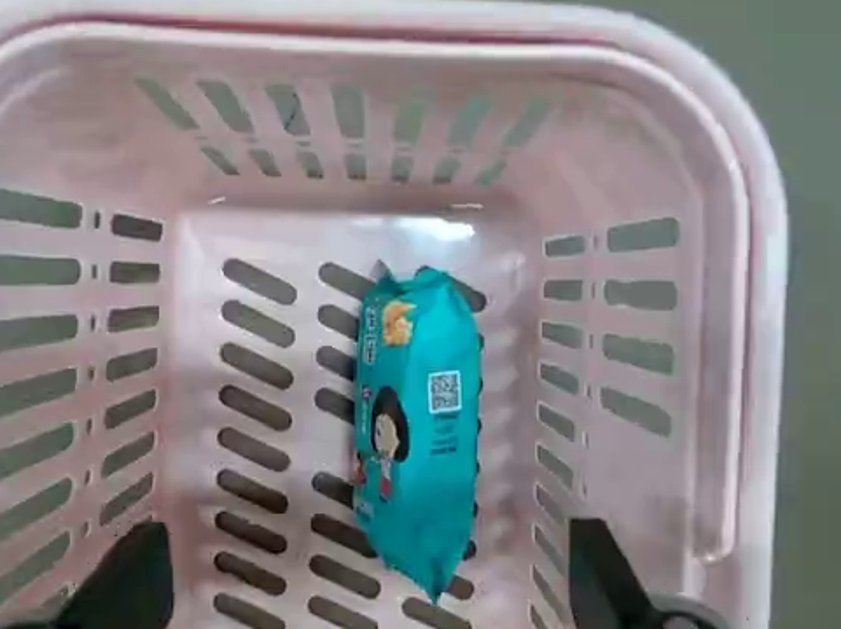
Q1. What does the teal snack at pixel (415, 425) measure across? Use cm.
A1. 4.9 cm

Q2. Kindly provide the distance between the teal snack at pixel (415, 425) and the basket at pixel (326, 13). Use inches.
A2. 5.9 in

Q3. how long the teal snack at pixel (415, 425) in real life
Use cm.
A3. 11.3 cm

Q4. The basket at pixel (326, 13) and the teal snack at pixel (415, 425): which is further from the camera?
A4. the teal snack

